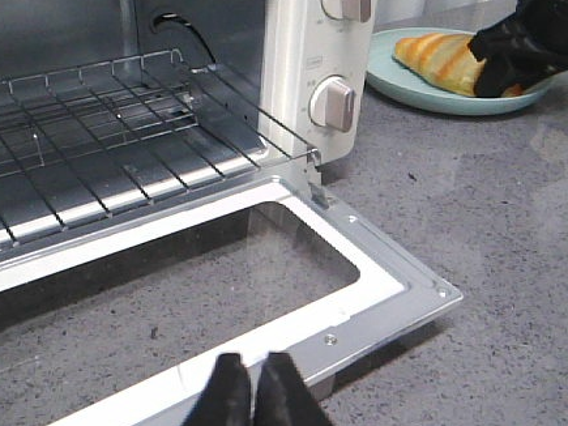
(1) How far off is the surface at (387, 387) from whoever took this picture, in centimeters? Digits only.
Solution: 33.1
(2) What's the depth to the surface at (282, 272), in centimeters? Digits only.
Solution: 39.9
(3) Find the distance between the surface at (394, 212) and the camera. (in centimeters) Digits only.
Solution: 46.3
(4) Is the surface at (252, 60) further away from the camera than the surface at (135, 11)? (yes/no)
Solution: no
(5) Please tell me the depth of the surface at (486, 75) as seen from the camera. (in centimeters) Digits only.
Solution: 61.7
